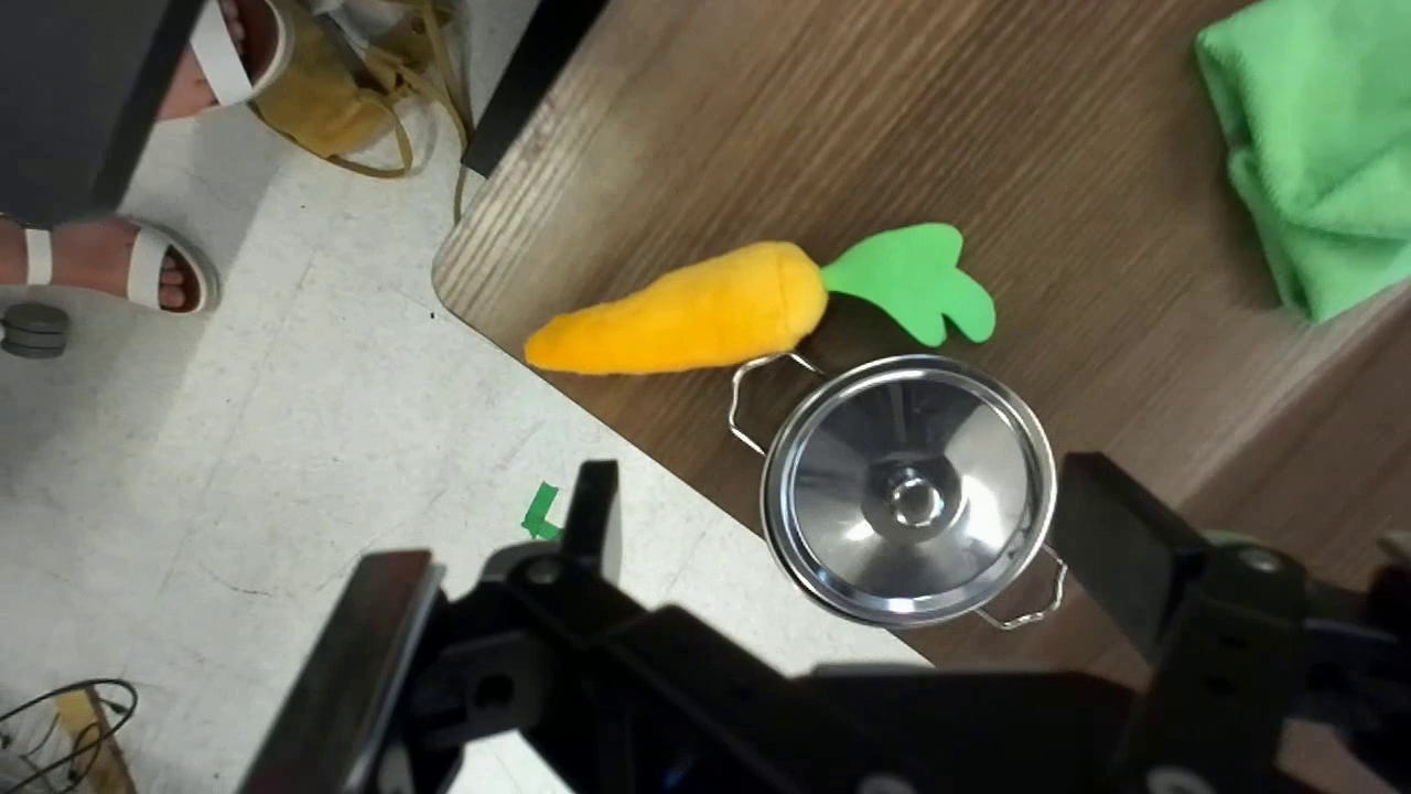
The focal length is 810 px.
please estimate depth for the lid at <908, 489>
Measure in centimeters. Leave out the unit. -> 28.4
Whats the length of the plush carrot at <728, 312>
Measure in centimeters. Leave out the unit. -> 11.1
Can I get the width of the lid at <908, 489> (centimeters)? Leave out the unit. -> 9.9
